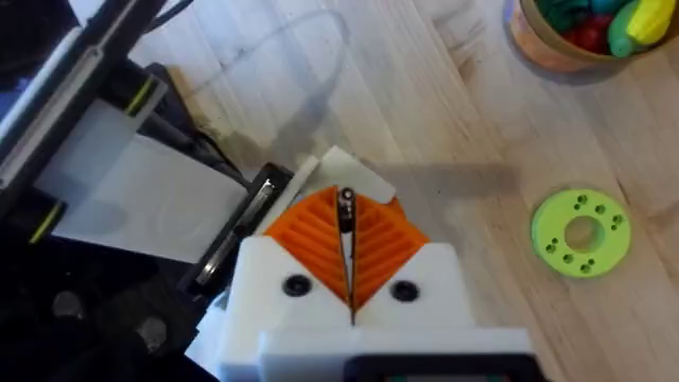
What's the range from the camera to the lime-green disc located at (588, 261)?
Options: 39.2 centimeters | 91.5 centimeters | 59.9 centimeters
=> 39.2 centimeters
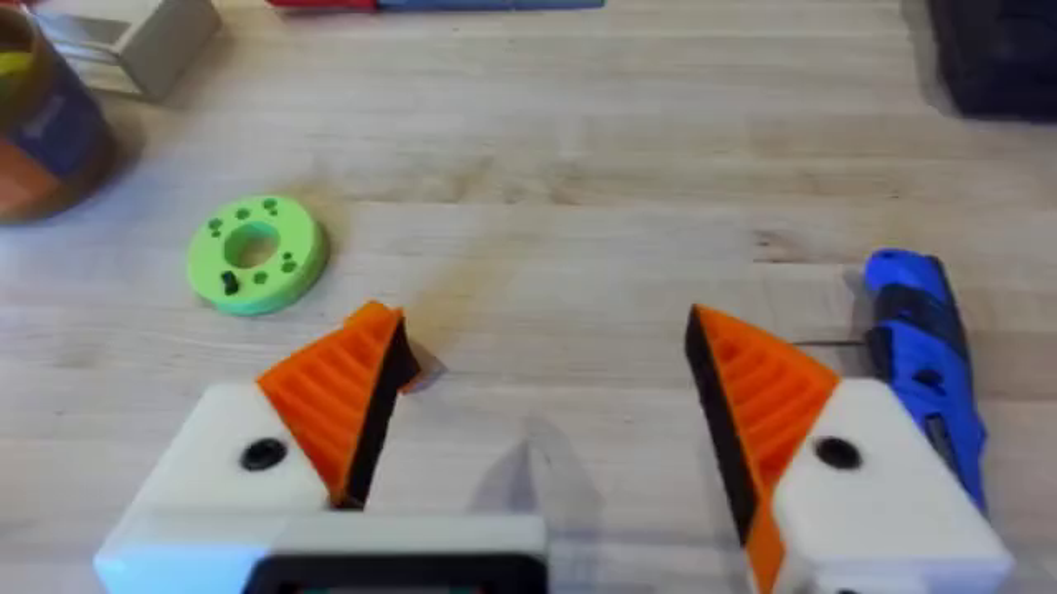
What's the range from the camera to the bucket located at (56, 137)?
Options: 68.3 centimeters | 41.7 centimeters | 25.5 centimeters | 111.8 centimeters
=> 41.7 centimeters
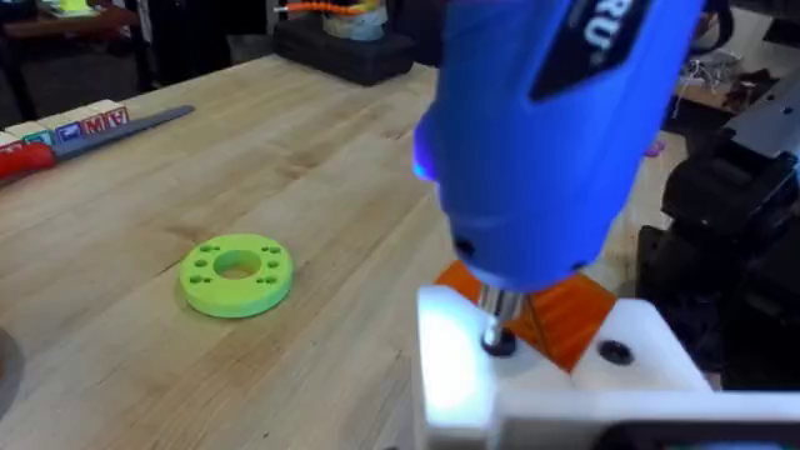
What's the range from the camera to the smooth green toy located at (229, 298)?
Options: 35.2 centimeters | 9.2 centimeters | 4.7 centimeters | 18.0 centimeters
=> 35.2 centimeters
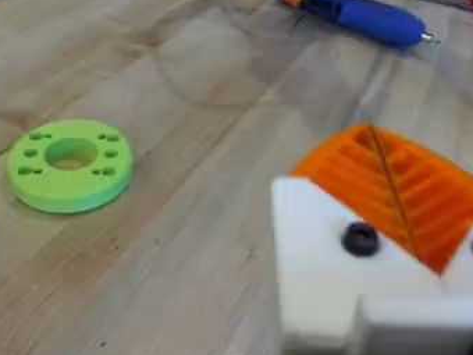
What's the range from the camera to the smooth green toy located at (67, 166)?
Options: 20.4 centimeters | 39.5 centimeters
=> 39.5 centimeters
